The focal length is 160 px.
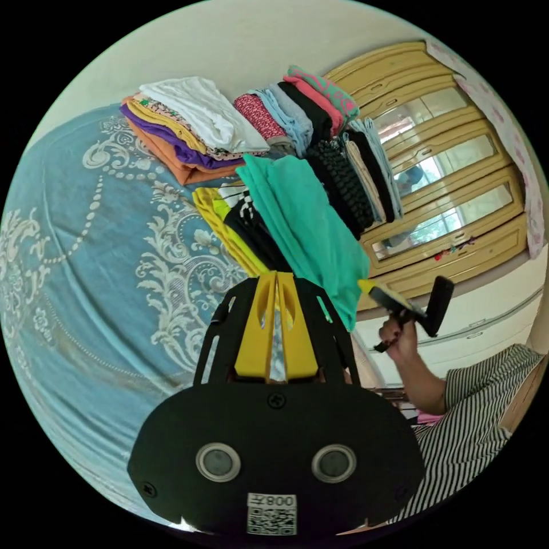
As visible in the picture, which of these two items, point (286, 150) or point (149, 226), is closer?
point (149, 226)

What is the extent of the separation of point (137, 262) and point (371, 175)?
866 mm

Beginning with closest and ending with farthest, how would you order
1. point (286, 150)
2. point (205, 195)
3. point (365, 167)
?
point (205, 195) < point (365, 167) < point (286, 150)

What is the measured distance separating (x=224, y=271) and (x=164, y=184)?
262mm

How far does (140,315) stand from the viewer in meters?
0.20

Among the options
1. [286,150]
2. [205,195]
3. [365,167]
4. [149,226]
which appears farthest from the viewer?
[286,150]

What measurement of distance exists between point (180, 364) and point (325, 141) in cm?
86.7

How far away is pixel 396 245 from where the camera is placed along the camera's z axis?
121.4 centimetres

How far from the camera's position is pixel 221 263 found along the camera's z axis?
323mm

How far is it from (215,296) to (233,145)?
0.36 meters

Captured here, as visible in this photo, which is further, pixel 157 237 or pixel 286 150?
pixel 286 150

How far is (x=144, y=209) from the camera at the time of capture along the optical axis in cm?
24.3

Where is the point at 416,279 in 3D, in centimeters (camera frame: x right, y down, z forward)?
(135.0, 2.0, 120.3)

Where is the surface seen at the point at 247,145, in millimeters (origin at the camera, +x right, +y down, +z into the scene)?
(-85, -381, 364)

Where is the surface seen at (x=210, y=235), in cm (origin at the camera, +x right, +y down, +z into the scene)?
(-14.6, -9.2, 32.6)

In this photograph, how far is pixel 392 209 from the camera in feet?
1.91

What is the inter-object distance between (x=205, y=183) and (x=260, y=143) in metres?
0.26

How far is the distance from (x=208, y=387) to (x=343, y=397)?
0.166ft

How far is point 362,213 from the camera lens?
590 millimetres

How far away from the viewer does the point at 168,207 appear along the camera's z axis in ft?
0.91

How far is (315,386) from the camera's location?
0.05 m

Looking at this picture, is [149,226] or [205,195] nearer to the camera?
[149,226]

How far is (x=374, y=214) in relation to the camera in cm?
57.9
